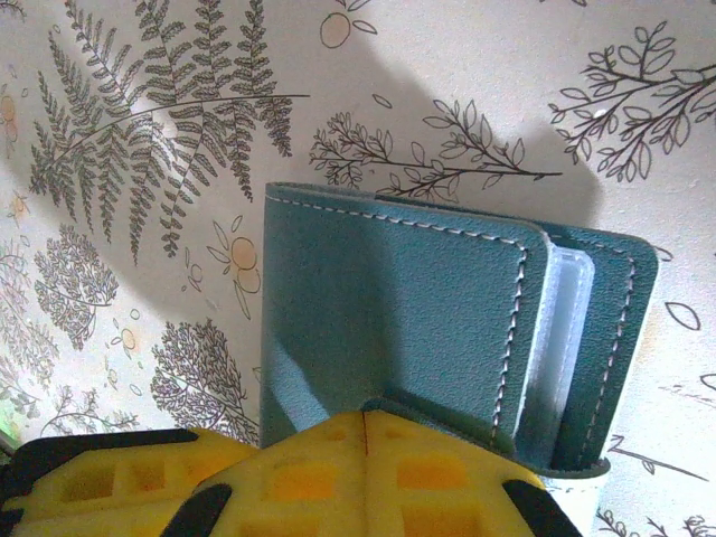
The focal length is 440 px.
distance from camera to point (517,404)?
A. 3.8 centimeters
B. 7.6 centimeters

B

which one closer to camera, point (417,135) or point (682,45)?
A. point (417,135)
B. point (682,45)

B

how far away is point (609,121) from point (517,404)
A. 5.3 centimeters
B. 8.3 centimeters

A

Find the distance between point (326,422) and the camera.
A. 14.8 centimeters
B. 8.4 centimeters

B

